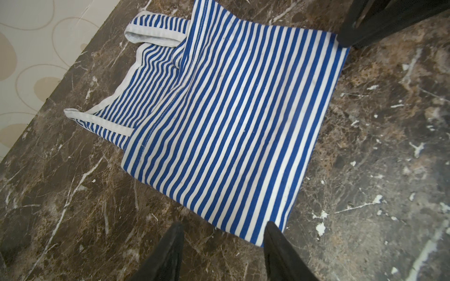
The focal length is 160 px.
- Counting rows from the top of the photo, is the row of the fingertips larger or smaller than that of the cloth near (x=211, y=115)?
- larger
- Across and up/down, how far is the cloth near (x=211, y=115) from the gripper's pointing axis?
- left: 14 mm, up: 25 mm
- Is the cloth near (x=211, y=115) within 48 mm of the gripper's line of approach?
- yes
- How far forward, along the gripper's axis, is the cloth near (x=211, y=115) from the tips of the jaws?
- 126 mm
